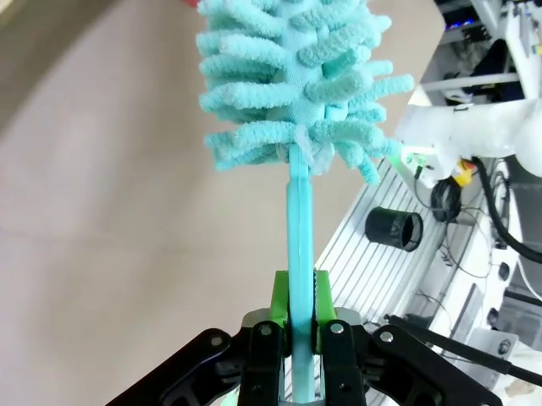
Need depth of point column 24, row 109 from the camera.
[a] 29.1 in
[b] 8.2 in
[c] 15.5 in
-> b
Need to know the nearer one: point column 267, row 374 or point column 221, row 273.
[a] point column 267, row 374
[b] point column 221, row 273
-> a
What's the depth of point column 450, row 14 in this frame?
[a] 36.1 in
[b] 56.4 in
-> b
Guess how far point column 74, row 96 is from the lens.
[a] 9.2 in
[b] 5.6 in
[c] 3.5 in
-> a
In this photo, does point column 210, row 266 lie less than 30 in from the point the shot was taken from?
[a] No
[b] Yes
-> b
Between point column 210, row 266 and point column 221, row 273, how far is it?
-> 0.7 in
Tell me the distance from the viewpoint to point column 320, row 288.
[a] 4.9 in
[b] 10.2 in
-> a
